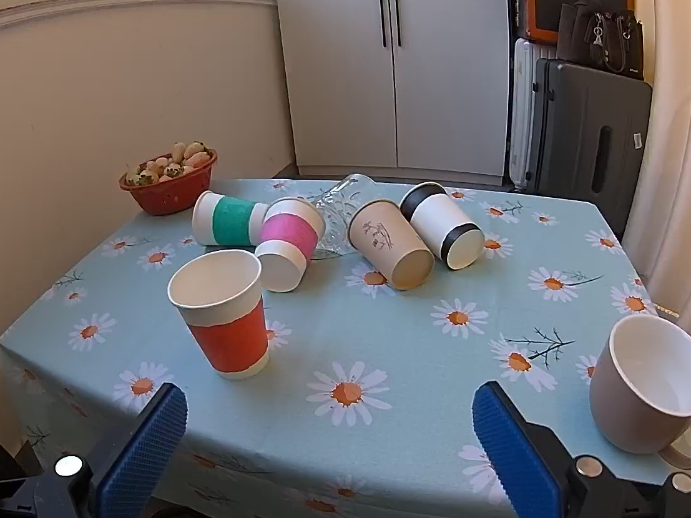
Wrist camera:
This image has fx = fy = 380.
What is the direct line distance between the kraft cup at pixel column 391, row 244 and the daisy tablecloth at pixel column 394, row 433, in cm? about 18.9 cm
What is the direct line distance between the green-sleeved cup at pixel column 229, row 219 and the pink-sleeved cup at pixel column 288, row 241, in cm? about 11.6 cm
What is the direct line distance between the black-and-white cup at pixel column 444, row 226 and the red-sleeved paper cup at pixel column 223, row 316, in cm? about 25.5 cm
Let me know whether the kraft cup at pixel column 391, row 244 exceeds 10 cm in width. nope
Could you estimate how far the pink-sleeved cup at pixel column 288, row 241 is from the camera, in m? about 0.392 m
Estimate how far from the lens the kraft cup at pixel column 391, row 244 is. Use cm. about 37.8 cm
